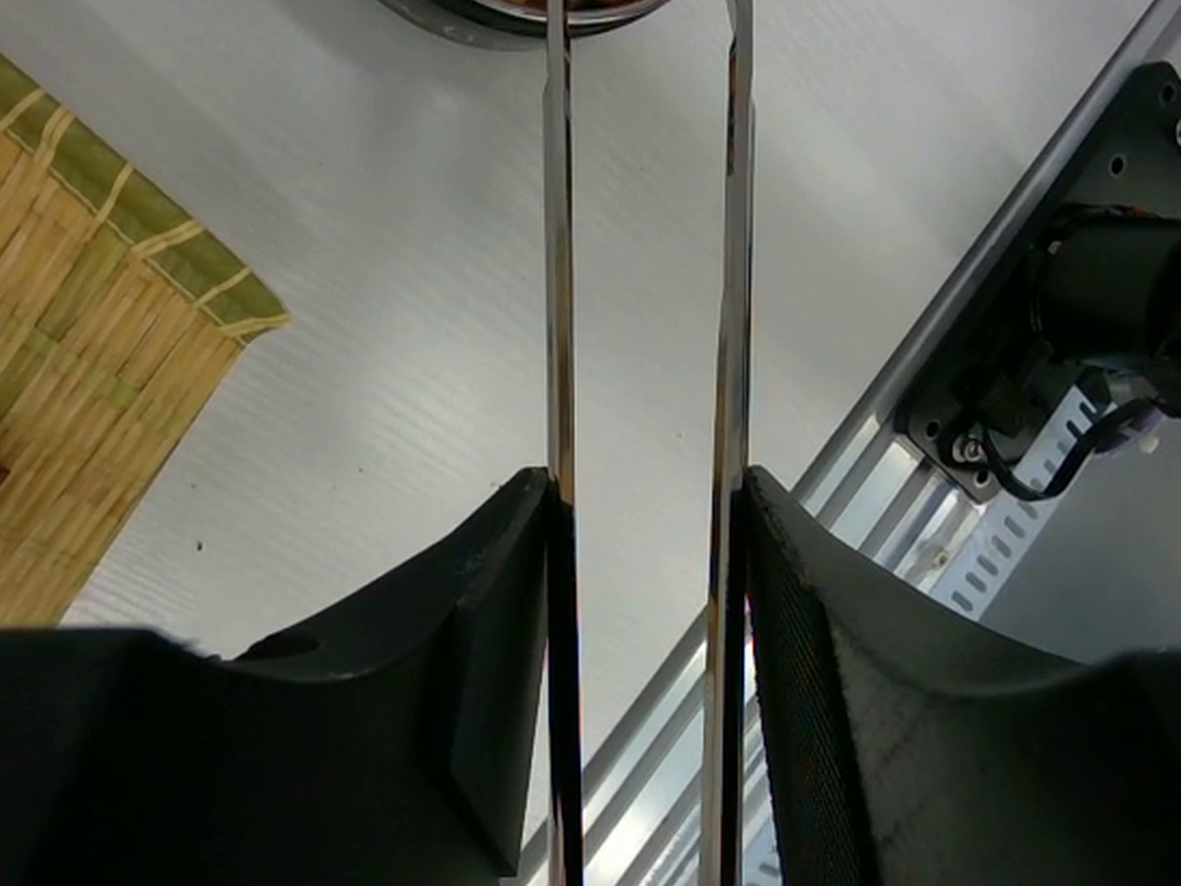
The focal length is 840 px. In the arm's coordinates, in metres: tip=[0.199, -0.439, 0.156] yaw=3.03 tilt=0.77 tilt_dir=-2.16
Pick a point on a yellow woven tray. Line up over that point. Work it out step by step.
Yellow woven tray: at (97, 315)
Where the gripper would land: (471, 360)
Error right in the picture: about -0.100 m
Error up in the picture: about 0.023 m
Picture right, in the arm's axes = (cos(yaw), sin(yaw)) = (cos(3.03), sin(3.03)) = (-0.994, 0.111)
Picture up, in the arm's axes = (-sin(yaw), cos(yaw)) = (-0.111, -0.994)
Move = error right * picture right + error up * picture up = -0.100 * (-0.994, 0.111) + 0.023 * (-0.111, -0.994) = (0.097, -0.034) m
Target = tip + move = (0.199, -0.439) + (0.097, -0.034) = (0.296, -0.473) m
Length of the move = sqrt(0.097^2 + (-0.034)^2) = 0.103 m
Lined up before moving (within 0.02 m)? 0.103 >= 0.02, so no
